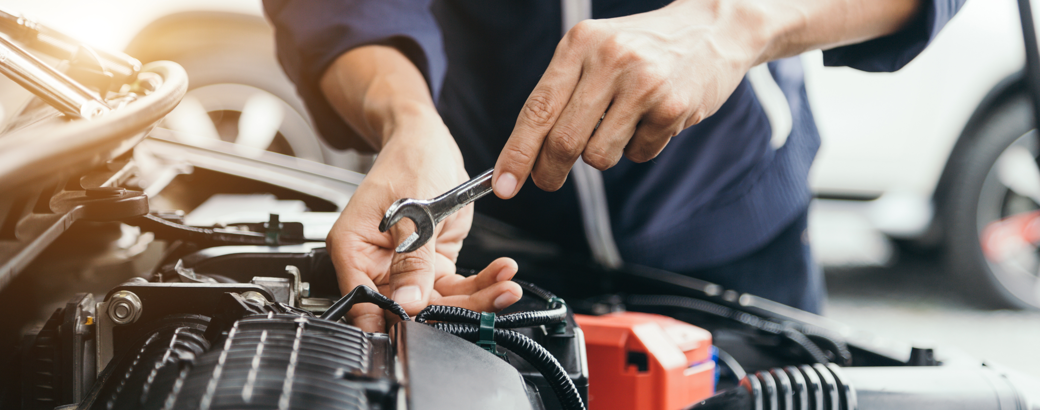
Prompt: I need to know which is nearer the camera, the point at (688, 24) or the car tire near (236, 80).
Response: The point at (688, 24) sits closer.

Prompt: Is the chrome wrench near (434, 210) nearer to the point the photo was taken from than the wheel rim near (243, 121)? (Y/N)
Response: Y

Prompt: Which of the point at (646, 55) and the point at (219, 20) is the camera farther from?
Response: The point at (219, 20).

